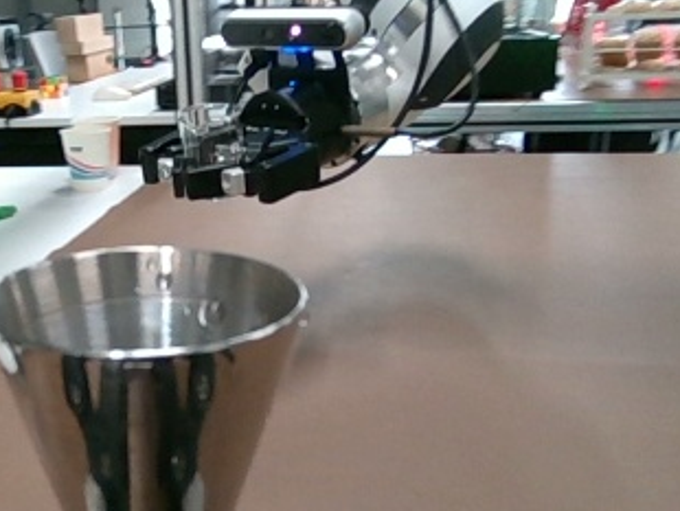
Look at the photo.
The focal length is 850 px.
From where the camera stands, is the jigger at (141, 360) or the spot at pixel (529, 428) closer?
the jigger at (141, 360)
From where the camera stands, is the spot at pixel (578, 244) or the spot at pixel (268, 393) closer?
the spot at pixel (268, 393)
From where the camera stands, is the spot at pixel (84, 319) or the spot at pixel (382, 44) closer?
the spot at pixel (84, 319)
From where the camera stands, is the spot at pixel (62, 485) or the spot at pixel (411, 95) closer?
the spot at pixel (62, 485)
